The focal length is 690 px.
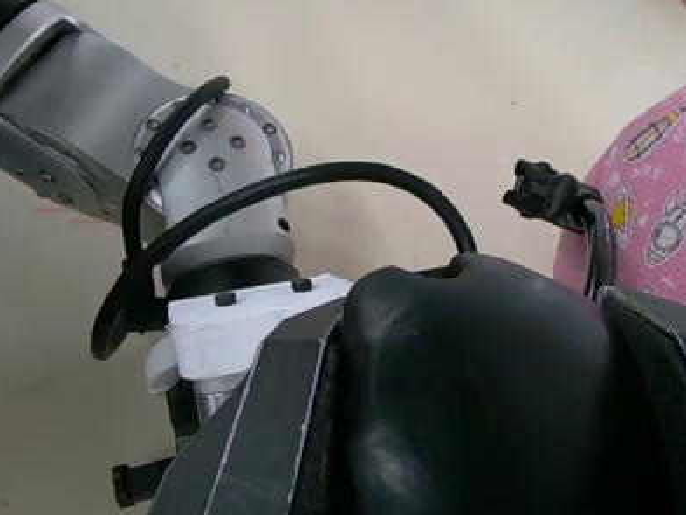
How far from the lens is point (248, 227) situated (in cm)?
23.2

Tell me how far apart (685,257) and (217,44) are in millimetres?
376

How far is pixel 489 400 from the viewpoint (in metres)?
0.071

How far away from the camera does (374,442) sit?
0.233 ft

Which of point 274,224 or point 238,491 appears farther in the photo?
point 274,224

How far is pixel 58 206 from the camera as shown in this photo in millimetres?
346

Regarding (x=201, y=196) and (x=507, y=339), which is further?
(x=201, y=196)

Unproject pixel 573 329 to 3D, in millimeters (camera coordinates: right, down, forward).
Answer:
(28, 9, 79)

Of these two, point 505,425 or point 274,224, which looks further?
point 274,224

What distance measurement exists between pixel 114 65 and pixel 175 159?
4.9cm

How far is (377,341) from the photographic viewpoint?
77 mm

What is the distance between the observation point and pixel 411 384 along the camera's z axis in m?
0.073

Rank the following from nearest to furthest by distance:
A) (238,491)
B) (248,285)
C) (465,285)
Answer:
(238,491)
(465,285)
(248,285)

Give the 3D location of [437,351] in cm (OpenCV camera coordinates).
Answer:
(1.1, 1.1, 7.5)

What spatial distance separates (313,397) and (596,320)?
1.49 inches

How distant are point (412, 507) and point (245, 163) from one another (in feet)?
0.626

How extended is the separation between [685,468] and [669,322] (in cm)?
1.7

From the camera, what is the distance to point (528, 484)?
0.220 feet

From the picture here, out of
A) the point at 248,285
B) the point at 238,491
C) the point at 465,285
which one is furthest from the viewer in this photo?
the point at 248,285

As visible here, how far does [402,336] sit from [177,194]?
0.577 ft

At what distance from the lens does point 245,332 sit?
187 millimetres

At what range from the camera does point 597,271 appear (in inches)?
8.42

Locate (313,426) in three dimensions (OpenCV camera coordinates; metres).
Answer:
(-0.003, 0.017, 0.068)
